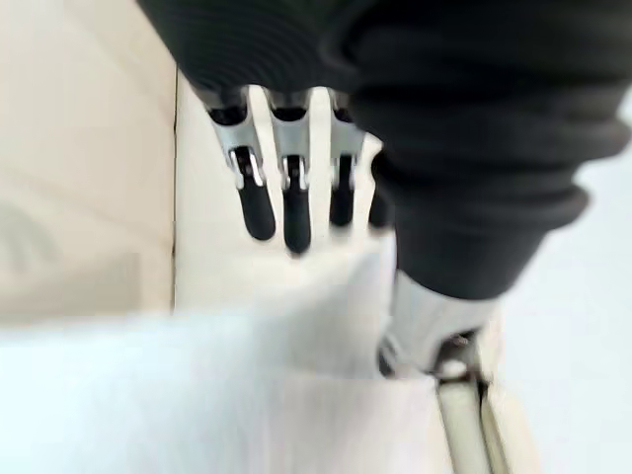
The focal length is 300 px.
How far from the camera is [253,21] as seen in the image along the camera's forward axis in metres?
0.058

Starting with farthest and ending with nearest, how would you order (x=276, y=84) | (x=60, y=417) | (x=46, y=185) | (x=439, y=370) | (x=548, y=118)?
(x=46, y=185)
(x=60, y=417)
(x=439, y=370)
(x=276, y=84)
(x=548, y=118)

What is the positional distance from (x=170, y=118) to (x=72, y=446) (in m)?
0.444

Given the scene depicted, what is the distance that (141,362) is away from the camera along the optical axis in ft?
0.540

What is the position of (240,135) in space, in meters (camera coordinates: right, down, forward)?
(-0.035, -0.046, 0.127)

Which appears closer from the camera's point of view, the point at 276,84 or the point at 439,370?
the point at 276,84

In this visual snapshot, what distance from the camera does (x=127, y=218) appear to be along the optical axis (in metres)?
0.360

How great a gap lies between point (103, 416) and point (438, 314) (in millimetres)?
168

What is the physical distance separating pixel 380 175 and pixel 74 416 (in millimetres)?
187

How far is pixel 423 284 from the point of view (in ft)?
0.286

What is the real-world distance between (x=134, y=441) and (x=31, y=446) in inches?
1.86

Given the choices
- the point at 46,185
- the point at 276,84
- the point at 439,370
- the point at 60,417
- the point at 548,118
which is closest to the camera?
the point at 548,118

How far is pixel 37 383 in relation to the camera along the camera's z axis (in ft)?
0.509

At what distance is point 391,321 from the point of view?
111 mm

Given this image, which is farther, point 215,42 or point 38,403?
point 38,403

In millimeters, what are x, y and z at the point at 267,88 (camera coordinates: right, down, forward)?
(-14, -39, 76)

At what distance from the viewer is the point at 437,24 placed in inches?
1.74

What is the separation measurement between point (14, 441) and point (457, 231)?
0.214m

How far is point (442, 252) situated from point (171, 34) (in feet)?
0.259

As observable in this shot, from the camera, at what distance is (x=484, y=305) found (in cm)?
8.7

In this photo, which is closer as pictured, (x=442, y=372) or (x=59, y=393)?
(x=442, y=372)

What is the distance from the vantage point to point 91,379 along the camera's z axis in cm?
15.7

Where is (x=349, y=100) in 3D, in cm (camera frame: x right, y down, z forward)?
(0.5, -3.1, 6.4)
